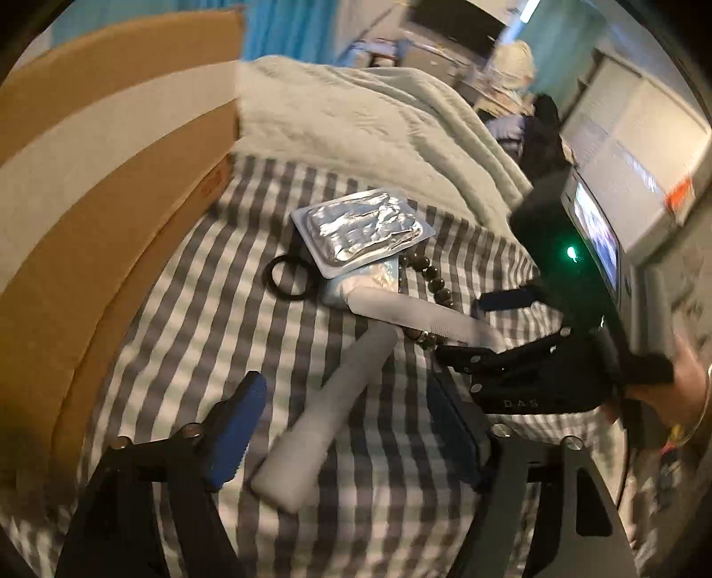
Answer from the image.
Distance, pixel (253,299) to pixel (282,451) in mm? About 97 mm, straight-line.
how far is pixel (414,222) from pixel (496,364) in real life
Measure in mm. Best guess: 136 mm.
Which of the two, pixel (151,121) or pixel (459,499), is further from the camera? The more distant is pixel (459,499).
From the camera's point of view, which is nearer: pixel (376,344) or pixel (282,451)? Closer: pixel (282,451)
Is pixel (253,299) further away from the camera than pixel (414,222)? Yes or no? No.
